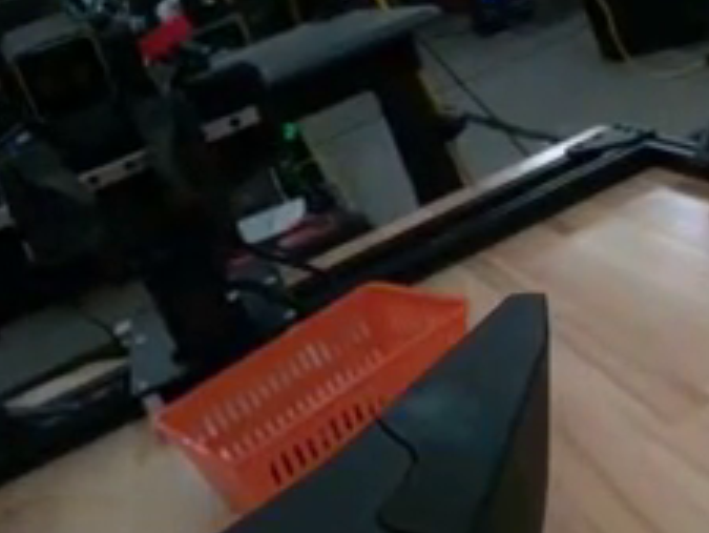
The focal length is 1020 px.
depth from camera for pixel 319,509
Answer in cm. Digits only.
Answer: 6.6
depth from camera for pixel 483,339
Answer in cm. Digits only.
Answer: 9.3
depth from camera for pixel 45,7
Answer in cm. Digits only.
Answer: 60.5
